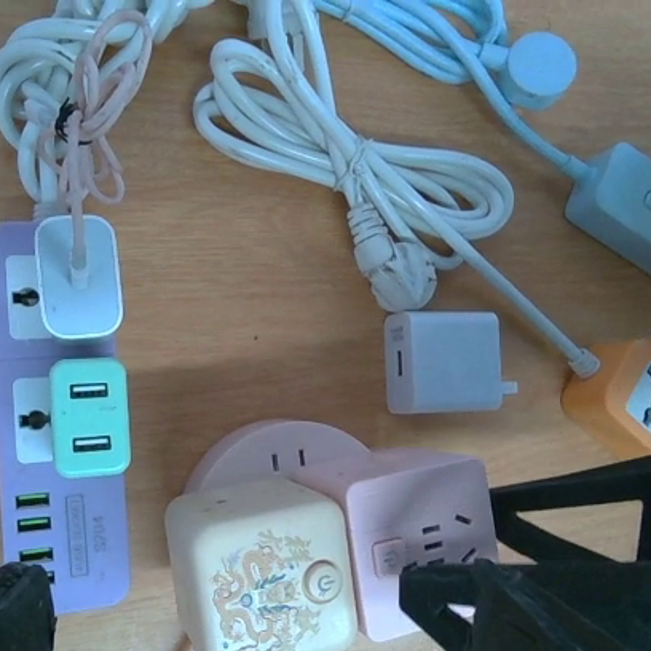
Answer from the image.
Query: Suppose a light puff of air blows the white charger plug at pixel [441, 351] slightly toward the camera's left. Do the white charger plug at pixel [441, 351] and the green USB plug at pixel [90, 422] end up further apart or closer together?
Result: closer together
Query: If this picture were projected onto a translucent screen, which side would the white charger plug at pixel [441, 351] be on for someone watching from behind it: right or left?
Result: left
Query: For the green USB plug at pixel [90, 422] to come early in a sideways sweep across the picture, which side should the sweep start on, left or right?
Result: left
